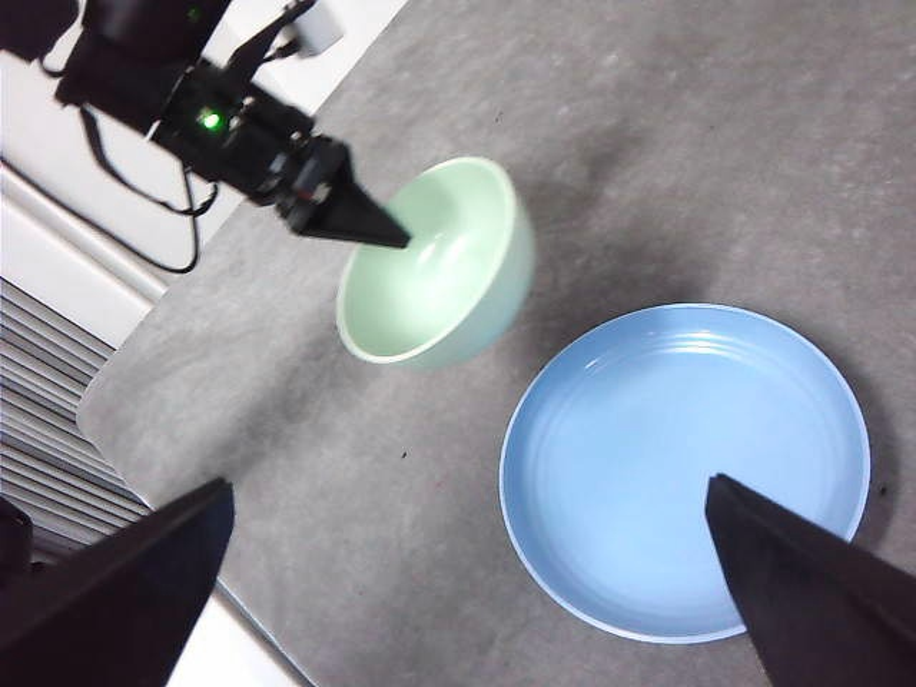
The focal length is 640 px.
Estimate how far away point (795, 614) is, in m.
0.094
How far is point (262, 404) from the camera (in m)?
0.587
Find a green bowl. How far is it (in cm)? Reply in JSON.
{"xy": [437, 272], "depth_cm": 44.2}
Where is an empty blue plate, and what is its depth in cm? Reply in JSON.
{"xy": [687, 467], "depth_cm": 36.8}
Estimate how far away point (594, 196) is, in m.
0.531
